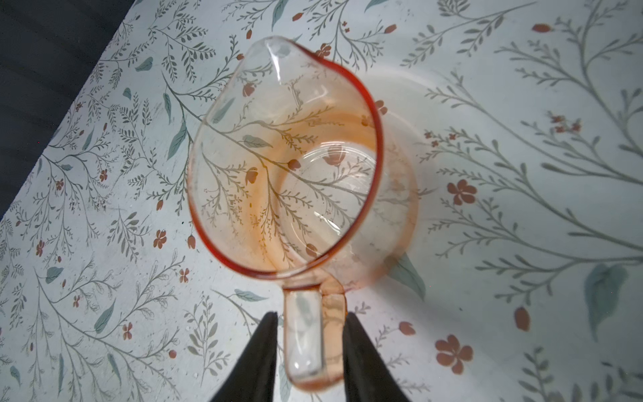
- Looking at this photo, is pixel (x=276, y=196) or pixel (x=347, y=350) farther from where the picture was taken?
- Pixel (x=276, y=196) is the more distant one.
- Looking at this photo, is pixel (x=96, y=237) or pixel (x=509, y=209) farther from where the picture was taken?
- Pixel (x=96, y=237) is the more distant one.
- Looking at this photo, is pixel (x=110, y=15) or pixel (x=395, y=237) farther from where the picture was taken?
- Pixel (x=110, y=15) is the more distant one.
